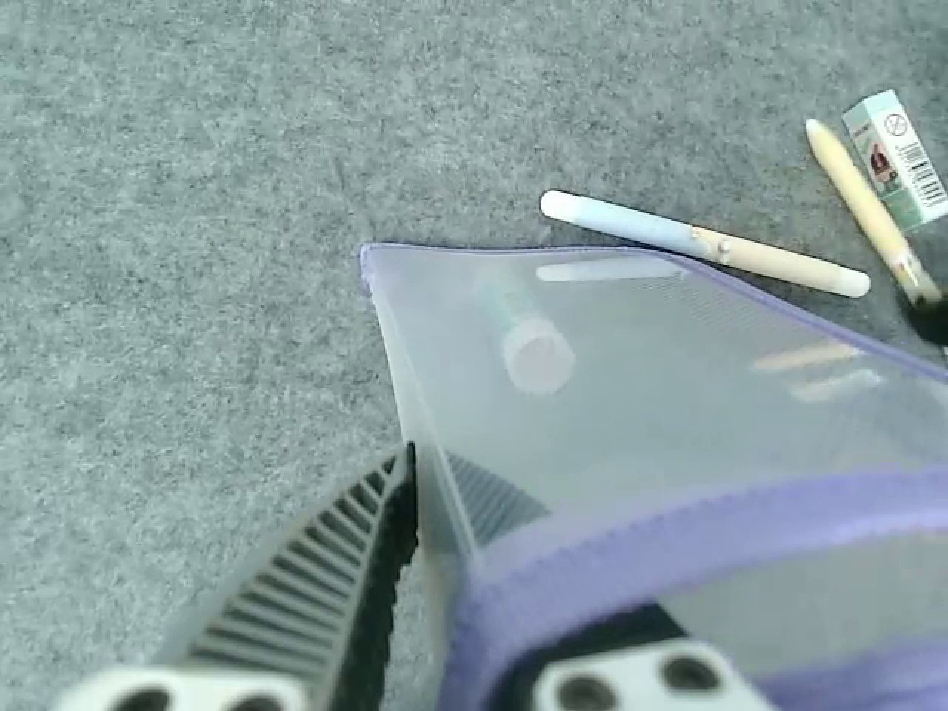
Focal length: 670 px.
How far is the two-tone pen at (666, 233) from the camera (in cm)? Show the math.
Actual size ≈ 14.3 cm
Opposite edges: (540, 200), (869, 288)
Size in the image = √((869 - 540)² + (288 - 200)²) = 341 px
Distance from the camera = focal length × actual size / size in the image = 670 × 14.3 / 341 = 28.1 cm
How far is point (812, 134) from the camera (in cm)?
29.6
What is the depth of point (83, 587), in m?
0.247
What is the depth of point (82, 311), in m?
0.259
